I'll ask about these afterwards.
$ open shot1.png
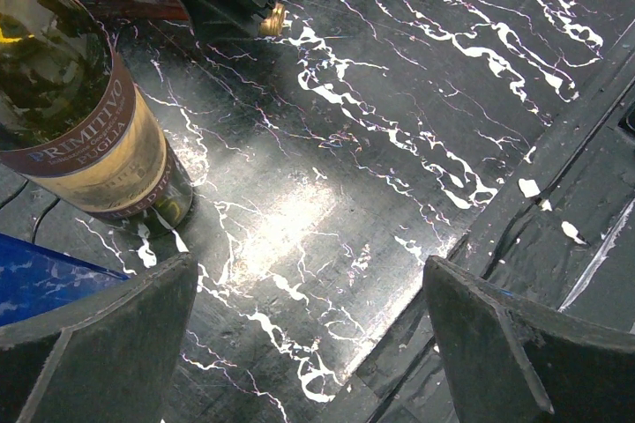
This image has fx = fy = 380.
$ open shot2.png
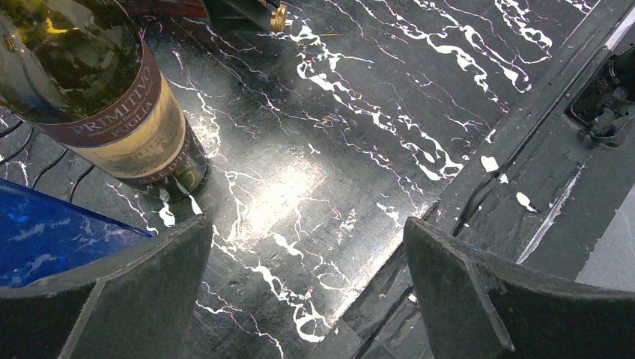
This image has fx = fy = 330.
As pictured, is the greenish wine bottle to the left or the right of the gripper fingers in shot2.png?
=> left
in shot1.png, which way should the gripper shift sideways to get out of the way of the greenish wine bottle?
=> right
